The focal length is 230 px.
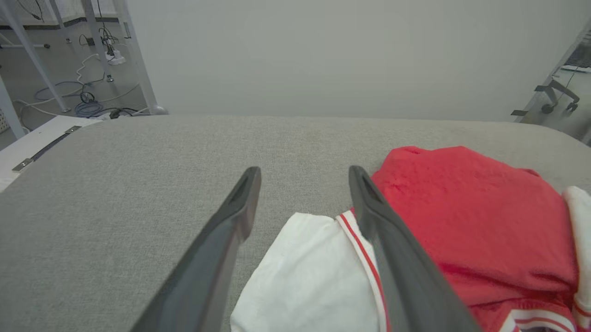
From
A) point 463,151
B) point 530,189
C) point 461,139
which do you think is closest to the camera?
point 530,189

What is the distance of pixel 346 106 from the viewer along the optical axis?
0.669 metres

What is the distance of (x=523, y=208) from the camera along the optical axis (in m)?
0.204

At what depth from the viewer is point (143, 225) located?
0.222 m

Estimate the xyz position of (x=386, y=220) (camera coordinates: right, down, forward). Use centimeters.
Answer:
(3.0, 2.0, 7.3)

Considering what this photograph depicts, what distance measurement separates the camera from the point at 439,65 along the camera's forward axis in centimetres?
60.7

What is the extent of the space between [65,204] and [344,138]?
36.5 cm

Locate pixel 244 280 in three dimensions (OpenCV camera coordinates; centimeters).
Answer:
(-4.2, 10.4, 19.0)

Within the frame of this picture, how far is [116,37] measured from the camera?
1.780 m

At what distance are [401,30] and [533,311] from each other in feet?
1.903

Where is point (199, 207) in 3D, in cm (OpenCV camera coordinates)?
(-10.1, 5.2, 24.0)

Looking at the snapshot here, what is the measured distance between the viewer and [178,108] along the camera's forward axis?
0.639 metres

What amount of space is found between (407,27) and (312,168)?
1.582 feet

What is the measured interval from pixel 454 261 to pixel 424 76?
1.962ft

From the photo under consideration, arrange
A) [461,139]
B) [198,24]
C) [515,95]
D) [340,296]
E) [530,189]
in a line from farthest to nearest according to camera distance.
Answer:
[515,95] > [198,24] > [461,139] > [530,189] > [340,296]

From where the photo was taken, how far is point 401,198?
0.232m

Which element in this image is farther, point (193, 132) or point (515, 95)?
point (515, 95)

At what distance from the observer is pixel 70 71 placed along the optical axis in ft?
4.382

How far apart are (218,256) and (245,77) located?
590 mm

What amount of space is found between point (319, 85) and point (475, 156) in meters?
0.442

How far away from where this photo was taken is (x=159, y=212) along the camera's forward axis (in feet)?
0.767

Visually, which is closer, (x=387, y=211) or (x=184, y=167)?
(x=387, y=211)

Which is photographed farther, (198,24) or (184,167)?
(198,24)
